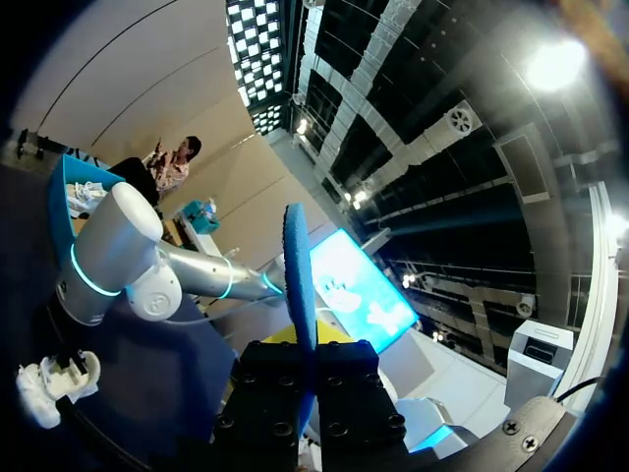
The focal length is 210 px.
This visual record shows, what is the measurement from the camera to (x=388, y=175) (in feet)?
16.536

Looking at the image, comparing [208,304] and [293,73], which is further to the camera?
[293,73]

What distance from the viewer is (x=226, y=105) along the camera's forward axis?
6.325ft

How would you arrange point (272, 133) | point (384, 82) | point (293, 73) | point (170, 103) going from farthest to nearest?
point (272, 133) → point (293, 73) → point (384, 82) → point (170, 103)

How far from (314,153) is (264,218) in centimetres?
566.1

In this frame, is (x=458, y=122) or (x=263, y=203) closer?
(x=263, y=203)

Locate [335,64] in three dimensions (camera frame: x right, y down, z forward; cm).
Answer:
(55.4, -425.4, 365.1)

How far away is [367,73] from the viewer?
3.283 m

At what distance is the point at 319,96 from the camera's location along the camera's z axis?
16.318 feet

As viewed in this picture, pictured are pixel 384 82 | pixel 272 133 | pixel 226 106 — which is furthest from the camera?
pixel 272 133

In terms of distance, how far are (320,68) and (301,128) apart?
8.981 feet

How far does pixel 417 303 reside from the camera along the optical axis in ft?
22.855

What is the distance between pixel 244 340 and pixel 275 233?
1.254 m

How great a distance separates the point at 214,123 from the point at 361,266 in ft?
7.553

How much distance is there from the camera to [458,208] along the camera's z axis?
3783mm

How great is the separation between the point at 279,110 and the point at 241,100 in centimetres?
511.4

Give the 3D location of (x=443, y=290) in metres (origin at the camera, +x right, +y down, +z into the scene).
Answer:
(4.240, 1.605, 5.640)

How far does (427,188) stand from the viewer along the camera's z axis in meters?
4.272

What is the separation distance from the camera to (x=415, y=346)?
202.1 cm

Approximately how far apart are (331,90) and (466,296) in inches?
273.49

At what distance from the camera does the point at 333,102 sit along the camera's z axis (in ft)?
15.552

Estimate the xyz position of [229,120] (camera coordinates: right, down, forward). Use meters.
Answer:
(-1.042, -1.510, 2.143)

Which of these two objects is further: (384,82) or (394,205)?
(394,205)
